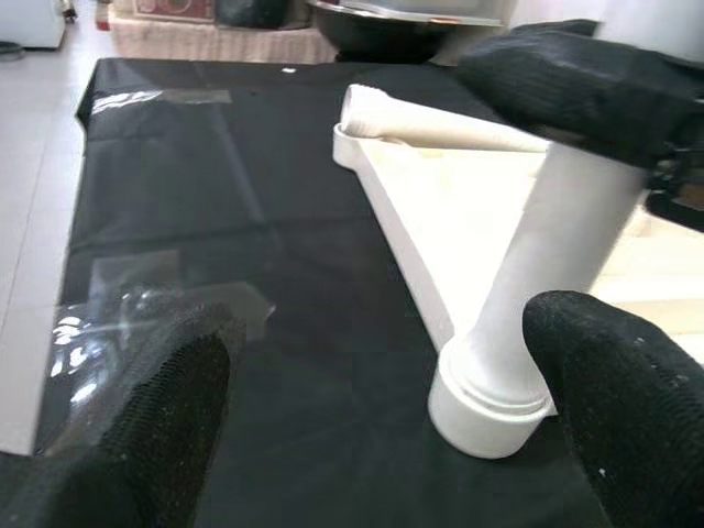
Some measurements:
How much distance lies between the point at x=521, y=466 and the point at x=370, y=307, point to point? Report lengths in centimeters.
12.9 cm
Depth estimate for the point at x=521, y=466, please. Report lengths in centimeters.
21.8 cm
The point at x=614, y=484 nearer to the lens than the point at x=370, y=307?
yes
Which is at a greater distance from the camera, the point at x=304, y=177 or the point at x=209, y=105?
the point at x=209, y=105
